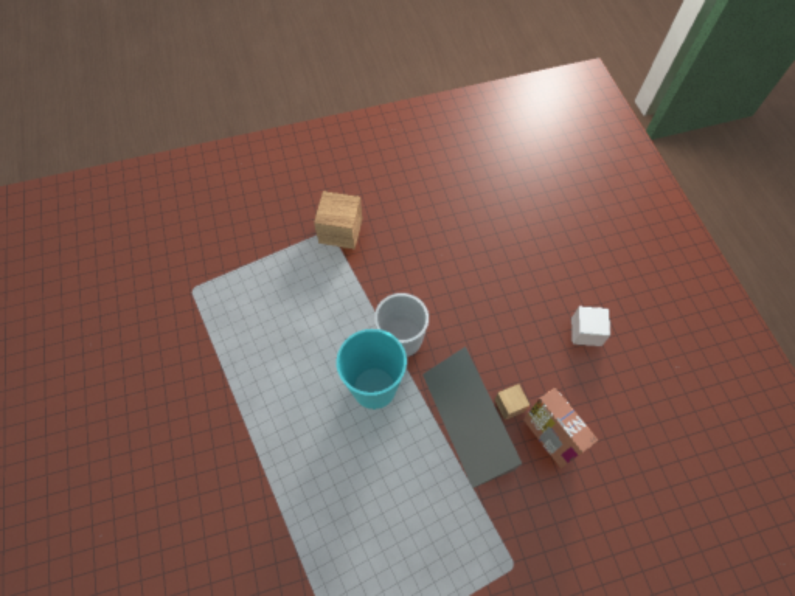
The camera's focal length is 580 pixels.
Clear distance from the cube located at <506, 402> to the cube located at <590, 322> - 104mm
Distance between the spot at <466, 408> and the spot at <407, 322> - 143mm
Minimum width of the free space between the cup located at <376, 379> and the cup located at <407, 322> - 9mm
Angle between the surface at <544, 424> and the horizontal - 90°
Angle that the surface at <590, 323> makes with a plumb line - 90°
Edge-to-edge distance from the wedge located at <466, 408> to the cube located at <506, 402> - 16mm
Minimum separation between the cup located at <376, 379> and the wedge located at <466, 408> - 36mm
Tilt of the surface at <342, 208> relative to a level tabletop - 0°
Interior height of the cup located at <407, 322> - 59mm
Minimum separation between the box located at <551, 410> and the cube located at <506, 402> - 7mm
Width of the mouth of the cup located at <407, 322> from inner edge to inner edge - 60mm
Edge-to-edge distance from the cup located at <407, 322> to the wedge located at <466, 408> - 30mm
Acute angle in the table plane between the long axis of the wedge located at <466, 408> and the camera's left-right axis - 68°
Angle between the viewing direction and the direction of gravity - 26°
